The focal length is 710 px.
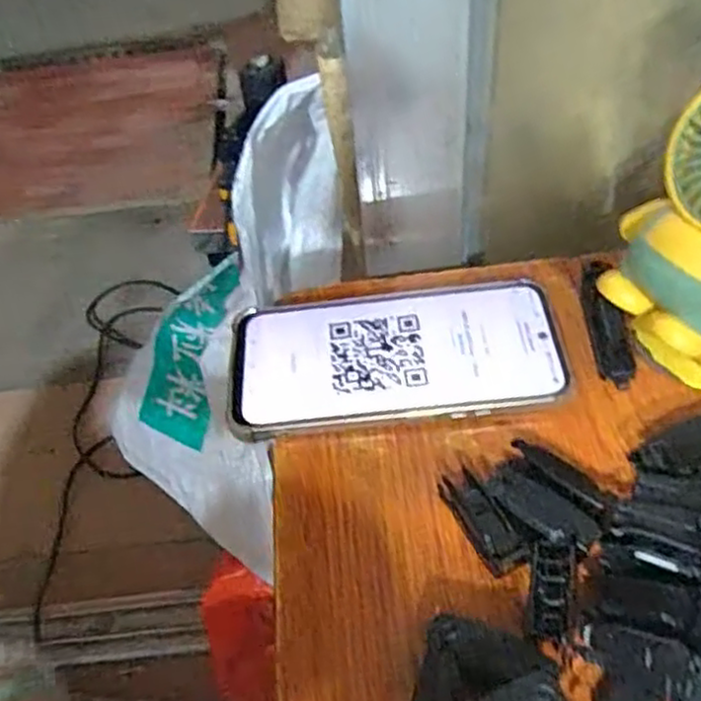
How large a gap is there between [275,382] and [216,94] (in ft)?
4.992

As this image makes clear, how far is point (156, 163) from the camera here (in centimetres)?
157.0

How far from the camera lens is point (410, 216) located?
1.325 ft

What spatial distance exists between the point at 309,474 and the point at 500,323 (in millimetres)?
124

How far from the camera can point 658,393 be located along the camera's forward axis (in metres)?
0.347

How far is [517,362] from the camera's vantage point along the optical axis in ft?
1.161

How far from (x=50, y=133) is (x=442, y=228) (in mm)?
1488

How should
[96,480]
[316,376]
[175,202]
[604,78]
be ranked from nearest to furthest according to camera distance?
[316,376]
[604,78]
[96,480]
[175,202]

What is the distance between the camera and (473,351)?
359 mm

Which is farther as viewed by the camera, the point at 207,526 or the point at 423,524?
the point at 207,526

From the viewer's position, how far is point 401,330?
372mm

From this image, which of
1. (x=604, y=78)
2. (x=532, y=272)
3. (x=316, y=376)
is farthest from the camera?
(x=604, y=78)

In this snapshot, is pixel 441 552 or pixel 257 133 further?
pixel 257 133

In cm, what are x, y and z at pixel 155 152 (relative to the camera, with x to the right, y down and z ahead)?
(-43.3, -43.9, 158.6)

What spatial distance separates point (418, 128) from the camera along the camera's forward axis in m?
0.362

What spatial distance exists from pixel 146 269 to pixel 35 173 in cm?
48.1

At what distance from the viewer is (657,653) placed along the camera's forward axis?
24.8 cm

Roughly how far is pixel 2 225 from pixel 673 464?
1449 mm

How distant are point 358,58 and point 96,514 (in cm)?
85.9

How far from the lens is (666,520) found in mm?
289

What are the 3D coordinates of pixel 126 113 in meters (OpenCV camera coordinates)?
(-0.516, -0.548, 1.649)

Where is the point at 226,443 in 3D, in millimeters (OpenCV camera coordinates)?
(-117, 88, 673)
